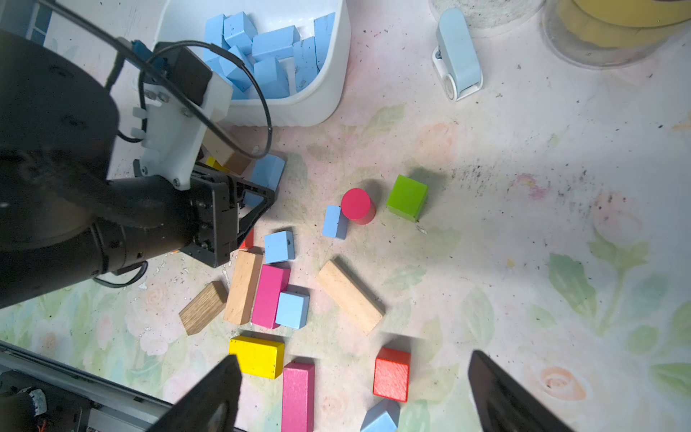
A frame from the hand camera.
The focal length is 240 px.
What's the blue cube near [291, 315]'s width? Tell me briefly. About 3.2 cm.
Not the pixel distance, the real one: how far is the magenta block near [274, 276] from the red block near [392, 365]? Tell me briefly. 14.3 cm
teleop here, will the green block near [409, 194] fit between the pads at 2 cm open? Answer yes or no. no
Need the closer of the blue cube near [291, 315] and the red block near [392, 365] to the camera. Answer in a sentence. The red block is closest.
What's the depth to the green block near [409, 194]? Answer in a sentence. I'd estimate 22.2 cm.
